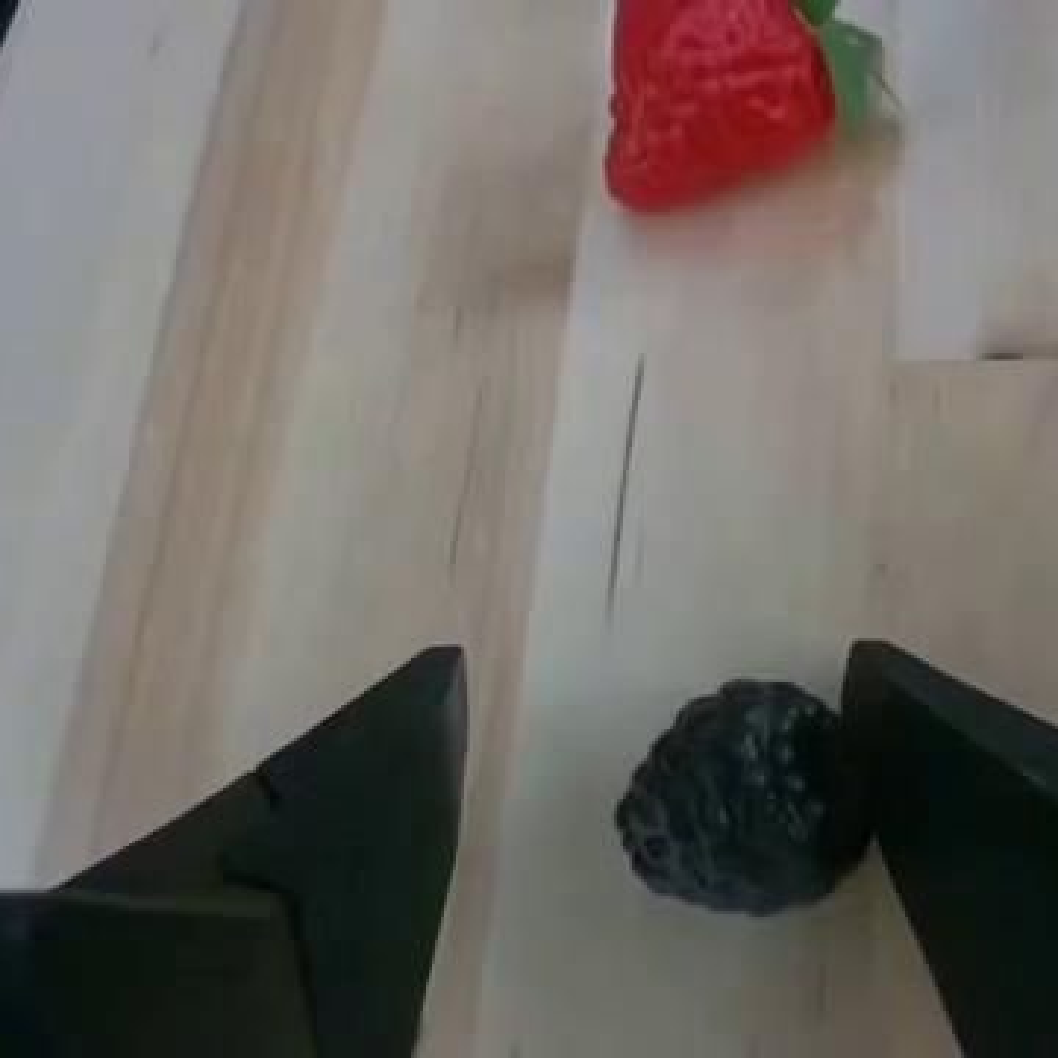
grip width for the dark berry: 0.03 m
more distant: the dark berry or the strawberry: the strawberry
